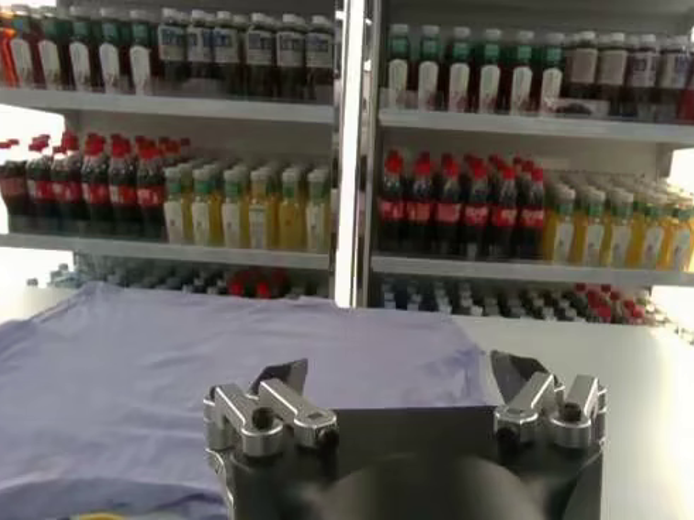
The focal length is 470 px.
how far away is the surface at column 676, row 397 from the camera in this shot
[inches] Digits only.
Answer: 18.0
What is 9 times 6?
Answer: 54
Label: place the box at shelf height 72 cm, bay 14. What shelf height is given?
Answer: 72 cm
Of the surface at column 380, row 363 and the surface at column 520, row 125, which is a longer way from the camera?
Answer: surface at column 520, row 125
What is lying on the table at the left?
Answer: A light purple cloth, possibly a shirt
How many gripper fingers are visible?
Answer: Two
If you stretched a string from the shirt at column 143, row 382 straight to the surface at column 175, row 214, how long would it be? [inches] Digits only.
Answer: 32.6
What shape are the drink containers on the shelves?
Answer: They are roughly cylindrical, narrowing toward the cap.
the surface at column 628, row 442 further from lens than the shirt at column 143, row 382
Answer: no
